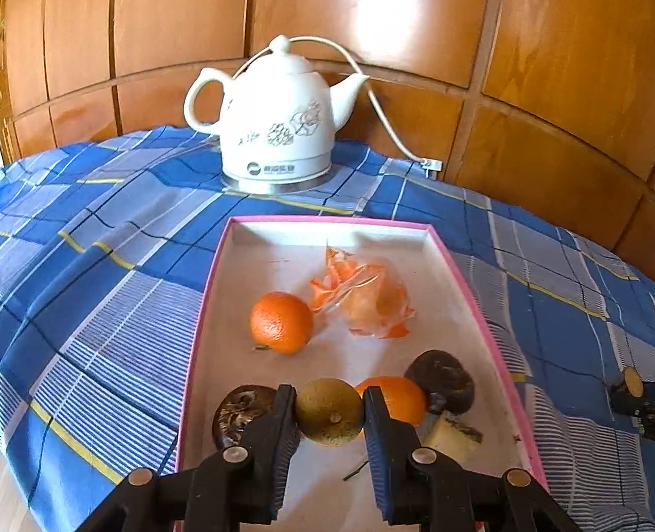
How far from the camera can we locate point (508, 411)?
155mm

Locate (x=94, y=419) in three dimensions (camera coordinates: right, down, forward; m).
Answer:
(-0.149, 0.090, 0.141)

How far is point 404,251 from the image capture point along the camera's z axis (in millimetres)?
295

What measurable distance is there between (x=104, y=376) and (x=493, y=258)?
0.383 m

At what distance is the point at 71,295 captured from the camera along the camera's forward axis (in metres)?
0.207

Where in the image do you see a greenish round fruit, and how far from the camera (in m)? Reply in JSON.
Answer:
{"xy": [330, 411], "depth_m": 0.101}

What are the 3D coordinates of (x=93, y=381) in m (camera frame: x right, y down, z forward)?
(-0.160, 0.072, 0.161)

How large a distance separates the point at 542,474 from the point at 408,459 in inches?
4.77

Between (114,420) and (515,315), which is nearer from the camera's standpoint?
(114,420)

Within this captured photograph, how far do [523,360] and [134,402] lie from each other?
0.272 m

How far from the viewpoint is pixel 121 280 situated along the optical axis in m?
0.240

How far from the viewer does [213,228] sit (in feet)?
1.011

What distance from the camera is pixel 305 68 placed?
0.326 metres

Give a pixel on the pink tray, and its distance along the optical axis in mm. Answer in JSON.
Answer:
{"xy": [441, 317], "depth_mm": 235}

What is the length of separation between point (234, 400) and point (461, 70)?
515mm

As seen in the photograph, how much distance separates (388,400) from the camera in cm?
13.9

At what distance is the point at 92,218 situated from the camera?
0.296m

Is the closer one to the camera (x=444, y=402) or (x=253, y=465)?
(x=253, y=465)

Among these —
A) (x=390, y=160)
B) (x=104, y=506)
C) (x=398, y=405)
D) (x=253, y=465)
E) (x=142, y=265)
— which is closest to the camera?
(x=104, y=506)
